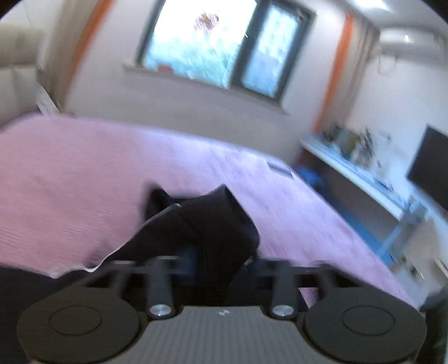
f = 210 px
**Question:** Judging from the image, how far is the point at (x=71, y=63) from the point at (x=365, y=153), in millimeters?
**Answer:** It comes to 2920 mm.

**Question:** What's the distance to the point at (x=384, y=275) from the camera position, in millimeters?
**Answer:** The depth is 541 mm.

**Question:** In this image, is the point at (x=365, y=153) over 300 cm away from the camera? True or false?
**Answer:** false

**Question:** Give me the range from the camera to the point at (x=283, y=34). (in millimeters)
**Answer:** The camera is 1519 mm from the point at (x=283, y=34).

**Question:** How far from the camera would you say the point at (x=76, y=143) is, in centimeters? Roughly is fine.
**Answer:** Roughly 65 cm.

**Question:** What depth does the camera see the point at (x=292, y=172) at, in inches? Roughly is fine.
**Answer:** Estimated at 48 in.

